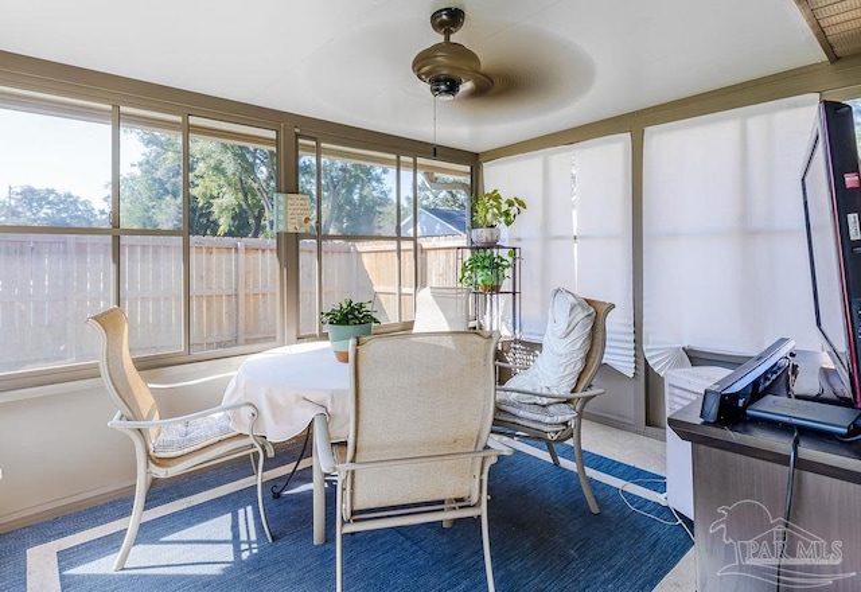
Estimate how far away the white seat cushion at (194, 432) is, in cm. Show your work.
Endpoints: (150, 453), (238, 431)
Physical span ≈ 42.0 cm
Apparent span = √((238 - 150)² + (453 - 431)²) = 91 px
Focal length ≈ 450 px
Depth = focal length × physical span / apparent span = 450 × 42.0 / 91 = 207.7 cm
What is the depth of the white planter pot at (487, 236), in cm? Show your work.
Endpoints: (469, 237), (500, 235)
Physical span ≈ 26.1 cm
Apparent span = √((500 - 469)² + (237 - 235)²) = 31 px
Depth = focal length × physical span / apparent span = 450 × 26.1 / 31 = 378.9 cm
